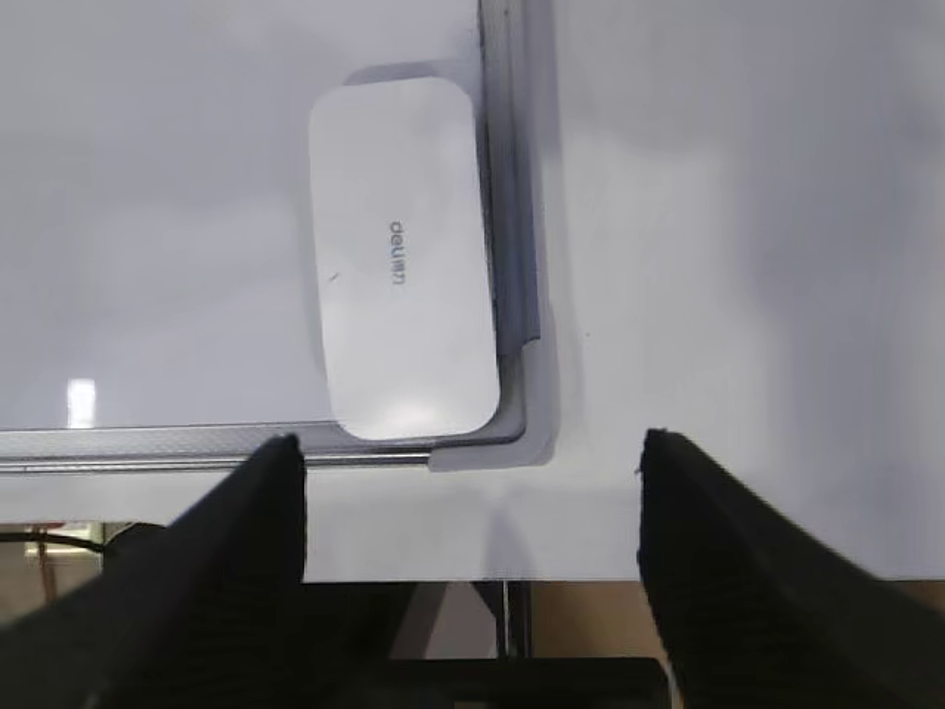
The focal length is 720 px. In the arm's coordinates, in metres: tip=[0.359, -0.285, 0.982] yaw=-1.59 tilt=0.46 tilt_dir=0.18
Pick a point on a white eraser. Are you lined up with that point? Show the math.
White eraser: at (402, 259)
Going straight down, the gripper lands at: (497, 408)
Error right in the image ≈ -0.033 m
Error up in the image ≈ 0.052 m
Image right, in the arm's axes = (cos(yaw), sin(yaw)) = (cos(-1.59), sin(-1.59)) = (-0.019, -1.000)
Image up, in the arm's axes = (-sin(yaw), cos(yaw)) = (1.000, -0.019)
Move = error right · image right + error up · image up = -0.033 · (-0.019, -1.000) + 0.052 · (1.000, -0.019) = (0.053, 0.032) m
New position = tip + move = (0.359, -0.285) + (0.053, 0.032) = (0.412, -0.253) m
Length of the move = √(0.053² + 0.032²) = 0.062 m
Lined up (within 0.02 m)? 0.062 ≥ 0.02, so no
